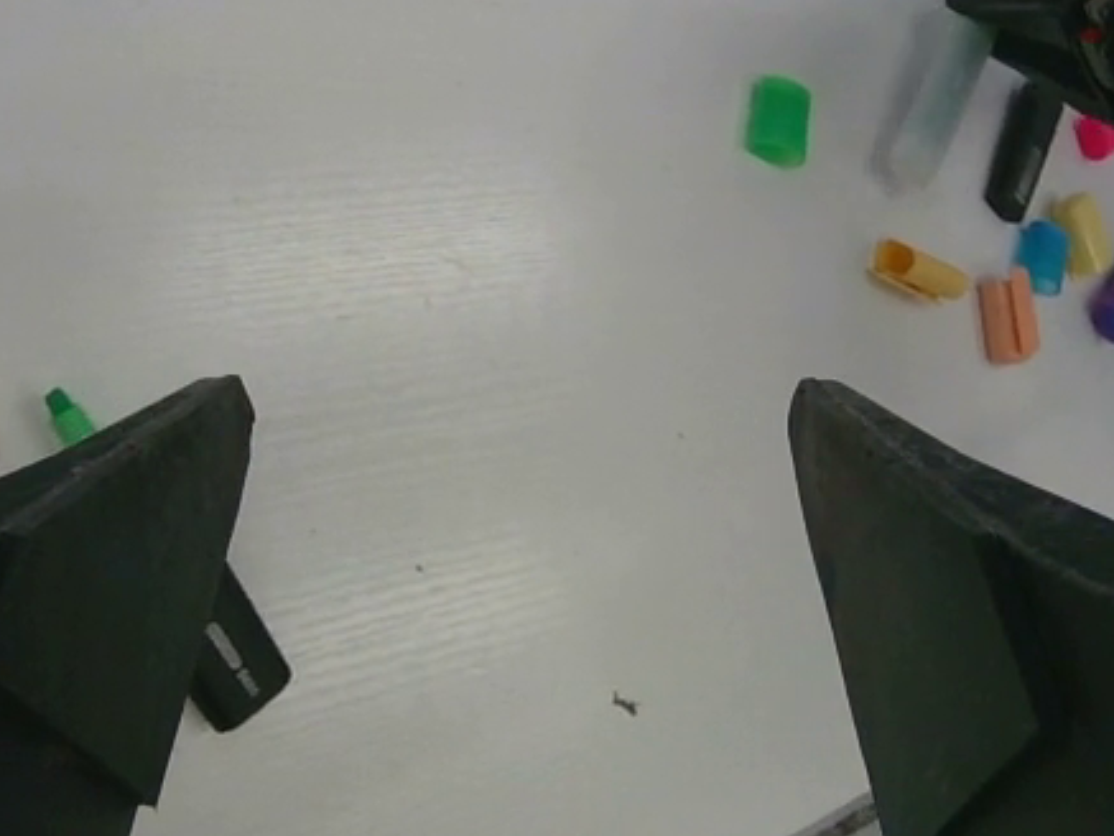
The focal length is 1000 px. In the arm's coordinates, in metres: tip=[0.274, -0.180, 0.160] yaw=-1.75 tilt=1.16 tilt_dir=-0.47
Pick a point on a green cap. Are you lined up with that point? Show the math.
Green cap: pixel (781, 105)
Going straight down, the gripper lands at: (243, 432)
Offset right in the picture ≈ 0.201 m
Offset up in the picture ≈ 0.130 m
Picture right, in the arm's axes = (cos(yaw), sin(yaw)) = (cos(-1.75), sin(-1.75)) = (-0.178, -0.984)
Picture up, in the arm's axes = (-sin(yaw), cos(yaw)) = (0.984, -0.178)
Move = offset right · picture right + offset up · picture up = 0.201 · (-0.178, -0.984) + 0.130 · (0.984, -0.178) = (0.092, -0.221) m
Target = tip + move = (0.274, -0.180) + (0.092, -0.221) = (0.366, -0.401) m
Length of the move = √(0.092² + (-0.221)²) = 0.239 m
Lined up (within 0.02 m)? 0.239 ≥ 0.02, so no
